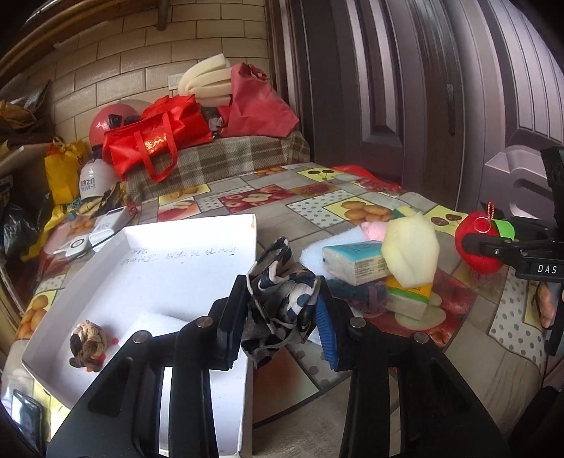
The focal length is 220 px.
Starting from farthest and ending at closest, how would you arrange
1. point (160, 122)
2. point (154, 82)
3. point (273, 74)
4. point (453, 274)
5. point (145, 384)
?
point (273, 74)
point (154, 82)
point (160, 122)
point (453, 274)
point (145, 384)

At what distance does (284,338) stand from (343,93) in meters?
1.04

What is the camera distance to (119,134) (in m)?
0.56

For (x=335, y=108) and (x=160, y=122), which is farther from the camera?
(x=335, y=108)

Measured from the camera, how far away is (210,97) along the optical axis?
735 mm

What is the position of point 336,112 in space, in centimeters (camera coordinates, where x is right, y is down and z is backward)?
(26.1, -53.4, -85.5)

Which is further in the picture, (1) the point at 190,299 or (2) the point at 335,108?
(2) the point at 335,108

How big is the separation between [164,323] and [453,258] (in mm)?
369

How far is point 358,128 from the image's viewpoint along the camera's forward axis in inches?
32.99

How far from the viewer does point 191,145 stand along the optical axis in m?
0.70

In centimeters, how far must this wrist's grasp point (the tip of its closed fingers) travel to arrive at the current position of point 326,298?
4.3

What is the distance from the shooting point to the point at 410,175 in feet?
2.21

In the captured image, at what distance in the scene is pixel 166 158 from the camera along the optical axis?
644 millimetres

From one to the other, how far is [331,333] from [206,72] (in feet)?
3.01

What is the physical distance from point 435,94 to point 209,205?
2.186 feet

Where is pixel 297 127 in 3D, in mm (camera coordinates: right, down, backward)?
(73, -415, -803)

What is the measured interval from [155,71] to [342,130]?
973 mm

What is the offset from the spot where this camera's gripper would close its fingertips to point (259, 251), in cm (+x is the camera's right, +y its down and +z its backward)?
(-2.8, -0.6, -17.6)

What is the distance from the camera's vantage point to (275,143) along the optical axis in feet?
2.57

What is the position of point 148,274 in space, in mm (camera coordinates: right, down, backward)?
(-184, 61, -263)

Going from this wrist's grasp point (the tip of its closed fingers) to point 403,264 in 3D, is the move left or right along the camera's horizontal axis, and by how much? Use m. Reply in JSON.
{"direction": "right", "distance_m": 0.102}

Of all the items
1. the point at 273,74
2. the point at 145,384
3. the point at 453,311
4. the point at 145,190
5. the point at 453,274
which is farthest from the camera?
the point at 273,74

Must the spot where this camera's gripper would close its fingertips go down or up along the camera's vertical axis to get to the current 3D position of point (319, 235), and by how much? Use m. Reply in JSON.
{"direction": "up", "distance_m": 0.027}

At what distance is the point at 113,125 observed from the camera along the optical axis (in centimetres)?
57.4

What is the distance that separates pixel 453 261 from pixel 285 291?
279 millimetres

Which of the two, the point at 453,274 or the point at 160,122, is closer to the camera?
the point at 453,274

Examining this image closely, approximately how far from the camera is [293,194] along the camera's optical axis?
0.50 metres
